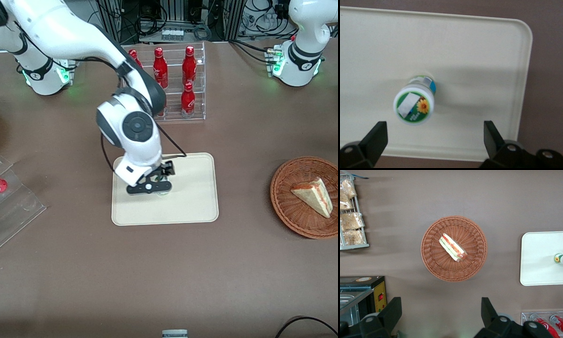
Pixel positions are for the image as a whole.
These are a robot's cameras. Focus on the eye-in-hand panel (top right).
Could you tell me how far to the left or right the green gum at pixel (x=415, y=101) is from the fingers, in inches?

left 1.2

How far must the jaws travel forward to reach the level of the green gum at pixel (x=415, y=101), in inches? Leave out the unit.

1.9

